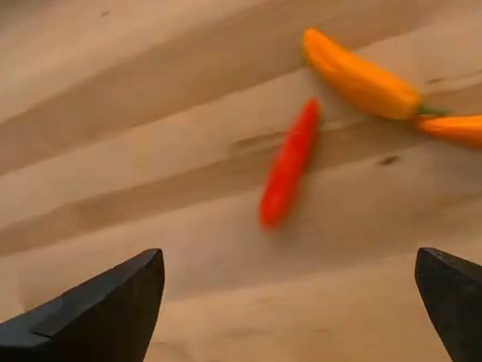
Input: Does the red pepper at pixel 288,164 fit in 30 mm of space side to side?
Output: yes
